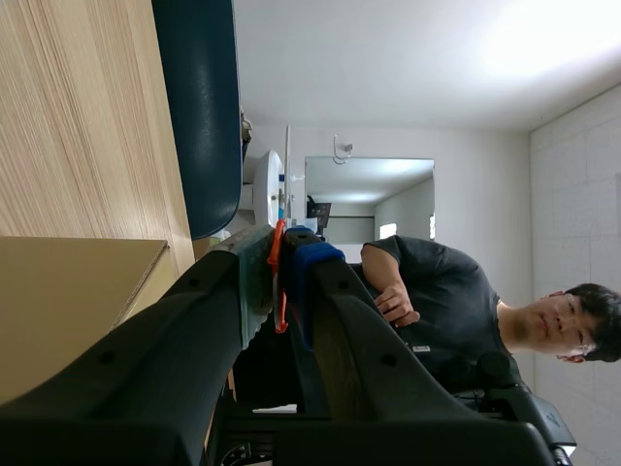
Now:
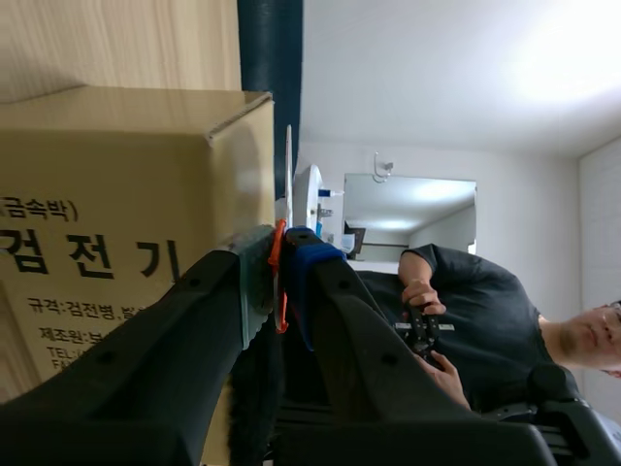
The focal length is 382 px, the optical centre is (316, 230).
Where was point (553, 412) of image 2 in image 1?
[497, 398]
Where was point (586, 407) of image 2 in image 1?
[525, 392]
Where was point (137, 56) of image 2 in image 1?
[34, 172]
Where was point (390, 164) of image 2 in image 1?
[349, 146]
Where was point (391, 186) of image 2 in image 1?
[352, 165]
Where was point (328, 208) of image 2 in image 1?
[290, 193]
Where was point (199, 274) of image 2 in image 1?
on the gripper
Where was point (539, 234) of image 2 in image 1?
[494, 208]
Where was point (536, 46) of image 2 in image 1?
[484, 30]
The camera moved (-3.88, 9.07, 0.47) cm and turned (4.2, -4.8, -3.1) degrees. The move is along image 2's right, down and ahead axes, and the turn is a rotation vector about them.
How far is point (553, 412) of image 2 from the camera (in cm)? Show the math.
In image 1: (497, 398)
Lens distortion: small
Corrected for the turn = (497, 398) rotated by (-4.2, 4.8, 3.1) degrees = (535, 453)
Disparity in y = 453 − 412 = 41 px
Pixels from centre = 453 − 230 = 223 px
Depth = (focal length × move down − pixels from centre × move ahead) / disparity = (382 × 9.07 − 223 × 0.47) / 41 = (3464.74 − 104.81) / 41 = 3359.93 / 41 = 81.9 cm
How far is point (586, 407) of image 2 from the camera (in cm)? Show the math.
In image 1: (525, 392)
Lens distortion: small
Corrected for the turn = (525, 392) rotated by (-4.2, 4.8, 3.1) degrees = (567, 449)
Disparity in y = 449 − 407 = 42 px
Pixels from centre = 449 − 230 = 219 px
Depth = (focal length × move down − pixels from centre × move ahead) / disparity = (382 × 9.07 − 219 × 0.47) / 42 = (3464.74 − 102.93) / 42 = 3361.81 / 42 = 80.0 cm
